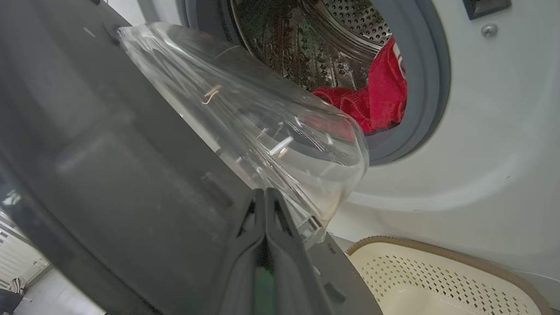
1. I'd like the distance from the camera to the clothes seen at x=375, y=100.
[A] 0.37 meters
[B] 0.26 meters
A
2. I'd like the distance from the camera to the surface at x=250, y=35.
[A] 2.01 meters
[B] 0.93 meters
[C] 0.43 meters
C
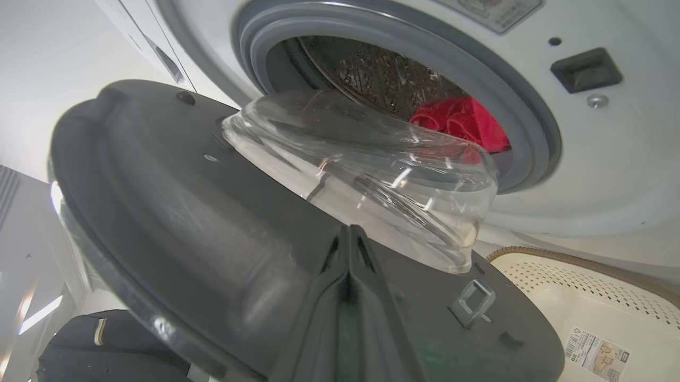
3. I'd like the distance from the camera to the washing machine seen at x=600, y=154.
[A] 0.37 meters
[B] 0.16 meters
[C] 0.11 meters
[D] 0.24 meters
B
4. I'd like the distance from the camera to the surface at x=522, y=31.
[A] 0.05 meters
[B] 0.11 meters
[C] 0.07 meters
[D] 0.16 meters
B
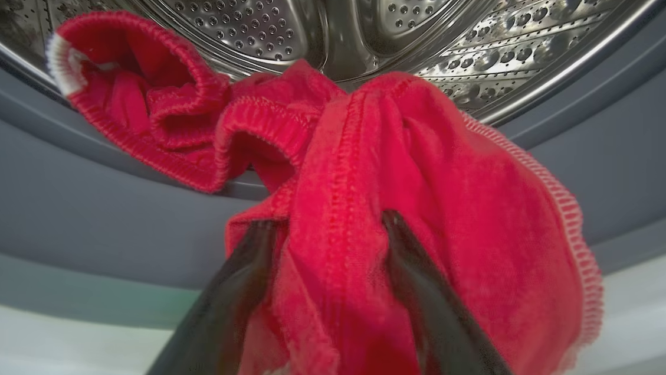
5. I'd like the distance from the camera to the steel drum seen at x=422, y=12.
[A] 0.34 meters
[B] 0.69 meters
A
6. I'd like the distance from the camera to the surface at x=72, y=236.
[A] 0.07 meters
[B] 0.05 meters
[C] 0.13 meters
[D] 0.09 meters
D
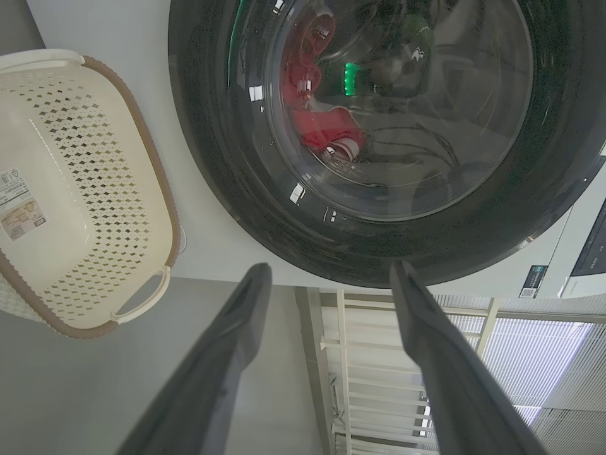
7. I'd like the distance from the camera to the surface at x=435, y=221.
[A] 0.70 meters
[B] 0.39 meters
B
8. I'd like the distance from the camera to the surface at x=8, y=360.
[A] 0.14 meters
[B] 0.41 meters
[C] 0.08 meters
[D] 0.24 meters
B
